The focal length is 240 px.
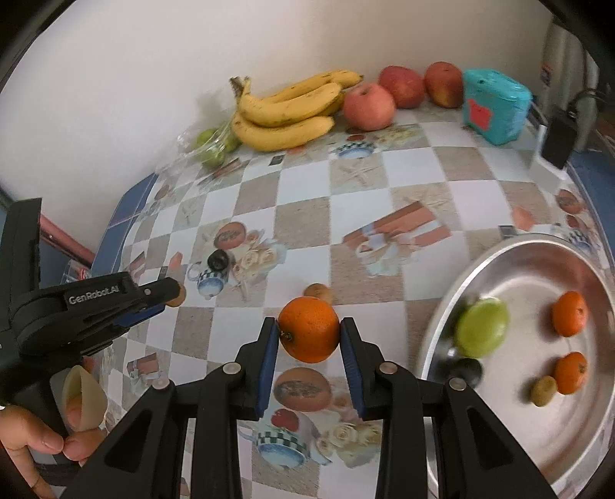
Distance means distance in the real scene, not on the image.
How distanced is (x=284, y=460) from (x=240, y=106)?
0.461 metres

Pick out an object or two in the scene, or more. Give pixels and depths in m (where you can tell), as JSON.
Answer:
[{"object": "teal box", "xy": [494, 106]}, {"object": "green fruit", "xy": [482, 327], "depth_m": 0.124}, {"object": "steel bowl", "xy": [454, 299], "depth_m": 0.141}]

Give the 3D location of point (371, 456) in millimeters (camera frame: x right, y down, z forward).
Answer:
(53, 155, 137)

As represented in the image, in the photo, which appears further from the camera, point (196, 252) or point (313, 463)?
point (196, 252)

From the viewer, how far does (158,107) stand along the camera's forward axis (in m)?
0.371

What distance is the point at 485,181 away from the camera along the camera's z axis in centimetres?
19.4

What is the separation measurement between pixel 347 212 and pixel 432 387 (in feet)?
0.649

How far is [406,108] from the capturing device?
0.284 metres

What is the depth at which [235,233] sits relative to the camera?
0.288 meters

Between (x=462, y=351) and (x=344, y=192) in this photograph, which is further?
(x=344, y=192)

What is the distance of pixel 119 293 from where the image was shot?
9.4 cm

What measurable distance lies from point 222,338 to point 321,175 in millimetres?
221

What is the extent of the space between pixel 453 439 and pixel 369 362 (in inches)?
1.78

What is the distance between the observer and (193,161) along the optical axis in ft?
1.234

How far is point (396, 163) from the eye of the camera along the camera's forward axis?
0.244 meters

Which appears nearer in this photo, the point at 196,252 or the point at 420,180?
the point at 420,180

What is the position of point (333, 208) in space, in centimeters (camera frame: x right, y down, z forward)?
(3.0, -6.0, 24.8)

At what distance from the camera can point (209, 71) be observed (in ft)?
1.026
